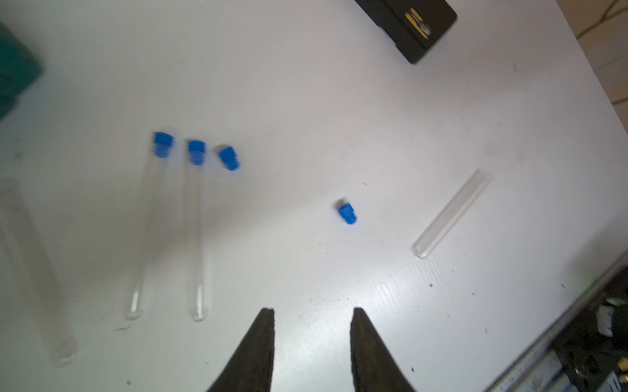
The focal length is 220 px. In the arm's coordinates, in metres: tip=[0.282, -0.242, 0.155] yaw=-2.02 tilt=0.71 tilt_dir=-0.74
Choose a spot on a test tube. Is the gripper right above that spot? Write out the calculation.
Test tube: pixel (162, 139)
Spot straight below the gripper: (281, 276)
Offset right in the image: about -0.117 m
Offset up in the image: about 0.123 m
Image right, in the arm's axes = (cos(yaw), sin(yaw)) = (cos(-2.02), sin(-2.02)) = (-0.434, -0.901)
Image up, in the arm's axes = (-sin(yaw), cos(yaw)) = (0.901, -0.434)
Move = offset right * image right + offset up * image up = -0.117 * (-0.434, -0.901) + 0.123 * (0.901, -0.434) = (0.162, 0.052) m
Target = tip + move = (0.282, -0.242) + (0.162, 0.052) = (0.444, -0.190) m
Distance to move = sqrt(0.162^2 + 0.052^2) = 0.170 m
Lined up (within 0.02 m)? 0.170 >= 0.02, so no
